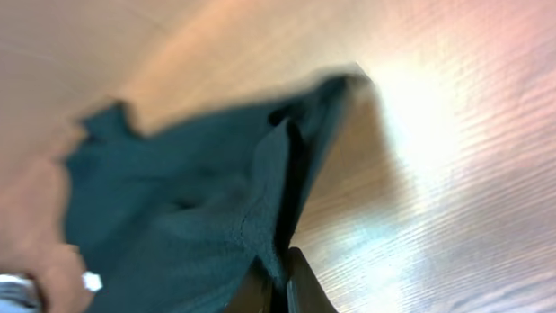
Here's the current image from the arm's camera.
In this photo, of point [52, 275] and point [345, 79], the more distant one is point [52, 275].
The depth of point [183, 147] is 44.2cm.
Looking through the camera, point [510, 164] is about 28.1cm away.
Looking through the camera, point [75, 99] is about 56.5cm away.
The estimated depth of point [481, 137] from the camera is 29.2cm.
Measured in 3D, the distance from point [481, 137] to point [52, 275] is 77.7cm.
